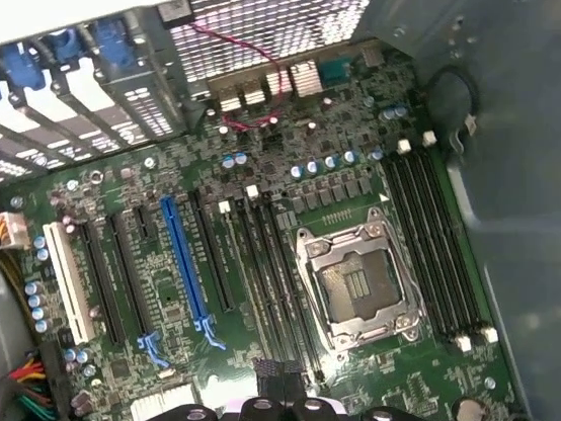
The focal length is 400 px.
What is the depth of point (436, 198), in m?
0.299
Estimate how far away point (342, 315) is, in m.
0.294
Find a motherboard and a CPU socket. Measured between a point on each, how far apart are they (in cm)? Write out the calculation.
Motherboard: pixel (299, 238), depth ≈ 29.8 cm
CPU socket: pixel (355, 275), depth ≈ 29.8 cm
Difference across the image ≈ 5.1 cm
Depth difference = 29.8 - 29.8 = 0.0 cm
Straight-line distance = sqrt(difference across the image^2 + depth difference^2) = sqrt(5.1^2 + 0.0^2) = 5.1 cm
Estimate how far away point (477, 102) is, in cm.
25.2
